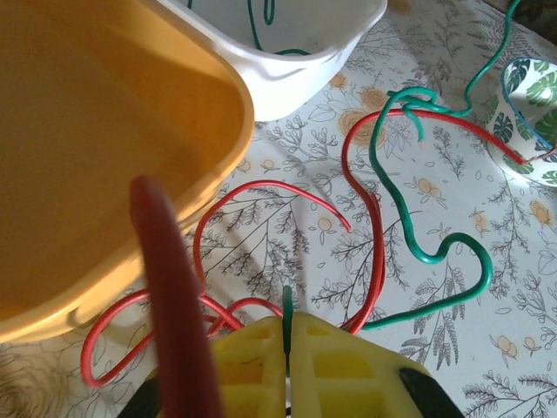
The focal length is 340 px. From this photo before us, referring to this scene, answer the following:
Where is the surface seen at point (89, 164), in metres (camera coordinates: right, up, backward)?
(-0.109, 0.026, -0.190)

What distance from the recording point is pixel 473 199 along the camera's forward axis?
0.261 metres

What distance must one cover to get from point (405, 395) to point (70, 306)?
0.095 m

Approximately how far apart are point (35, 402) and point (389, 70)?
1.122ft

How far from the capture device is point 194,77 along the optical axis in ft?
0.590

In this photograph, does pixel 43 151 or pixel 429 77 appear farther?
pixel 429 77

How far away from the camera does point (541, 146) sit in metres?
0.229

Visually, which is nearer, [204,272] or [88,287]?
[88,287]

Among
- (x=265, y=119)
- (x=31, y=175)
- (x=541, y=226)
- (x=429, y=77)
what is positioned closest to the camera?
(x=31, y=175)

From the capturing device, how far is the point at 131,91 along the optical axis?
0.216 metres

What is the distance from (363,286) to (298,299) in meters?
0.042

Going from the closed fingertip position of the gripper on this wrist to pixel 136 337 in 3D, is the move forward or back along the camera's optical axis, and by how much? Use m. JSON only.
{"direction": "forward", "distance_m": 0.065}

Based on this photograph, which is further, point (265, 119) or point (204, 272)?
point (265, 119)

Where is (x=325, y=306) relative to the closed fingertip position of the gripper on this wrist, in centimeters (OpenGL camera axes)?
(2.3, -2.0, -9.6)

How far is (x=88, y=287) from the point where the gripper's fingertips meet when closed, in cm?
6.3

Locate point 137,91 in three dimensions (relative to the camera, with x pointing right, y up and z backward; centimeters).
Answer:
(-9.1, 7.5, -21.5)

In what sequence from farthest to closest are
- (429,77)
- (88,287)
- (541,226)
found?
1. (429,77)
2. (541,226)
3. (88,287)

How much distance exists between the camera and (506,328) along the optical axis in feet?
0.697

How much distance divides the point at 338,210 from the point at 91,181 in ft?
0.487

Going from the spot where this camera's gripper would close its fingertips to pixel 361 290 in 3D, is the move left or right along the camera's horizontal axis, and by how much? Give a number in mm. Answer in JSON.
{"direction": "right", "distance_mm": 46}

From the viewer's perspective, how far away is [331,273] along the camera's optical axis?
200 millimetres

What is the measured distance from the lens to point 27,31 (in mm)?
222

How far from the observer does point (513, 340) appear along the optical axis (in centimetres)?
20.9

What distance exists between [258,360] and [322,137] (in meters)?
0.204

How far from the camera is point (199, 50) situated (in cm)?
16.8

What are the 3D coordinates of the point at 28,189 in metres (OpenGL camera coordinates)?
(-0.132, 0.011, -0.175)

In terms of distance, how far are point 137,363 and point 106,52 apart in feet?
0.599
